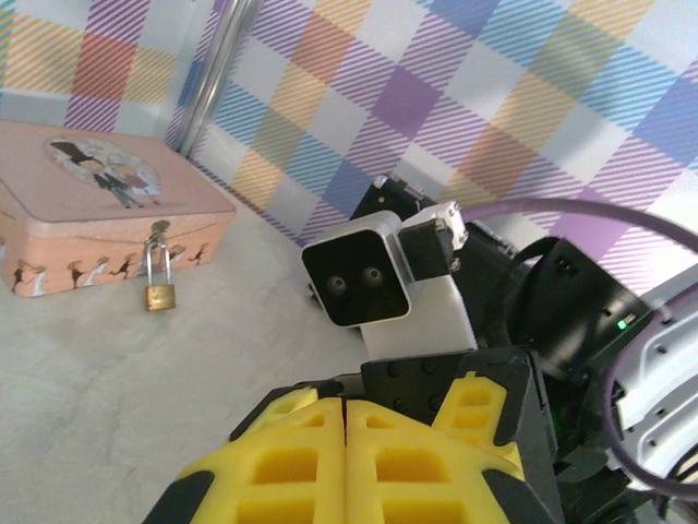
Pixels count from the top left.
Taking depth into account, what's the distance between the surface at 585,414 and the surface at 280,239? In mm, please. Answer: 574
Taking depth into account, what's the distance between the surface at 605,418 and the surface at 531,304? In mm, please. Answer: 90
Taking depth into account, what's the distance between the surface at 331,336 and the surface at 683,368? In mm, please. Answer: 397
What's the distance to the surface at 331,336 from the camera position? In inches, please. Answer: 23.1
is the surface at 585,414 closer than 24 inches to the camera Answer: Yes
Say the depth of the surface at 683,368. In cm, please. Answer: 26.5
